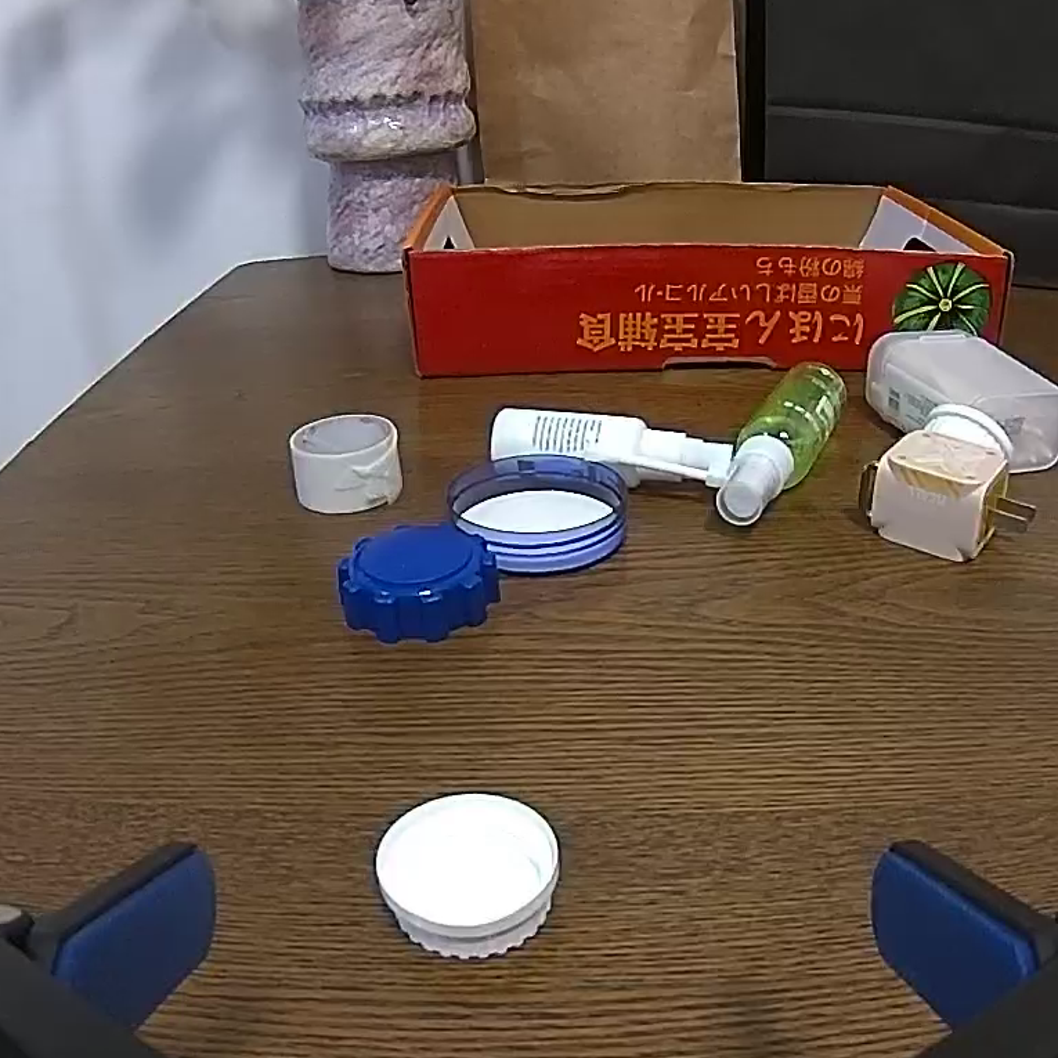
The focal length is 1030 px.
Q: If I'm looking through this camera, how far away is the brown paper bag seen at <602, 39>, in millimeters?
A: Roughly 706 millimeters.
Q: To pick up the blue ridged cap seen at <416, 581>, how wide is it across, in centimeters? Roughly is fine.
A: Best guess: 5 centimeters.
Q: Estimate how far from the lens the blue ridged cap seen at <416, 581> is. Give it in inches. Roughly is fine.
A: The camera is 13 inches from the blue ridged cap seen at <416, 581>.
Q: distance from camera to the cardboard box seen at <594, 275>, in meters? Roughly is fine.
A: About 0.51 meters from the camera.
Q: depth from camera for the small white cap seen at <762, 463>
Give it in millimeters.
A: The camera is 381 millimeters from the small white cap seen at <762, 463>.
